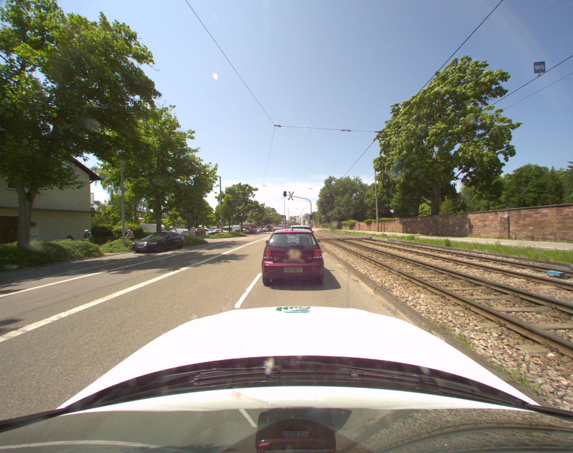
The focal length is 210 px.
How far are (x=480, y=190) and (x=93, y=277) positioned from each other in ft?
105

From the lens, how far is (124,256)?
533 inches

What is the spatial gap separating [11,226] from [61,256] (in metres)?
8.72

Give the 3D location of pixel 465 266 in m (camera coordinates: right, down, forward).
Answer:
(6.23, 1.46, 7.64)

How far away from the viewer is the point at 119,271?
7855mm

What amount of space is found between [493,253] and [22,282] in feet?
58.3

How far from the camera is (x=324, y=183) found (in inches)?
2954

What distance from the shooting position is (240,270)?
24.5ft

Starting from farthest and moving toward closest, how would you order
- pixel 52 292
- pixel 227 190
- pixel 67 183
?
pixel 227 190 > pixel 67 183 > pixel 52 292

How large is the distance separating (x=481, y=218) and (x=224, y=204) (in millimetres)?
34916

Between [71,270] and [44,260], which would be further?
[44,260]

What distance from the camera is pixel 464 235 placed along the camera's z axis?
18.4 meters

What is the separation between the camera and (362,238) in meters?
23.9

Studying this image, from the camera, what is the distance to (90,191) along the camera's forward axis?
66.4ft

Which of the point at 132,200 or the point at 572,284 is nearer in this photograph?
the point at 572,284

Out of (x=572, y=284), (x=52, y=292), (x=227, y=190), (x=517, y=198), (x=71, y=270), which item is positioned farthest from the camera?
(x=517, y=198)

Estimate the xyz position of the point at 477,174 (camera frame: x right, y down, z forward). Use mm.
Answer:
(17893, -4831, 20534)

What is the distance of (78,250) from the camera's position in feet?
39.6

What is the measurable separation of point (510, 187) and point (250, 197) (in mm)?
70241

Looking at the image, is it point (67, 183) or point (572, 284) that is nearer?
point (572, 284)

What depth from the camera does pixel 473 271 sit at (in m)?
6.92

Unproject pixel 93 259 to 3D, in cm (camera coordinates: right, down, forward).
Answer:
(-1110, 192, 1207)

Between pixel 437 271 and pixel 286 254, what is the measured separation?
17.0 feet
